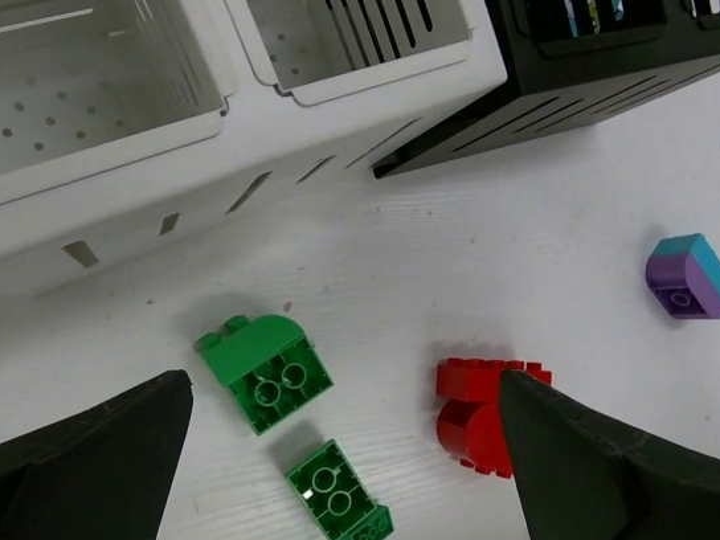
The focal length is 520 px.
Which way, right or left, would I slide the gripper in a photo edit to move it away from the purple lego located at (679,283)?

left

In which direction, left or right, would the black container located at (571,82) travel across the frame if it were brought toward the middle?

left

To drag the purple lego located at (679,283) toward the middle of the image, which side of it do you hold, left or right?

left

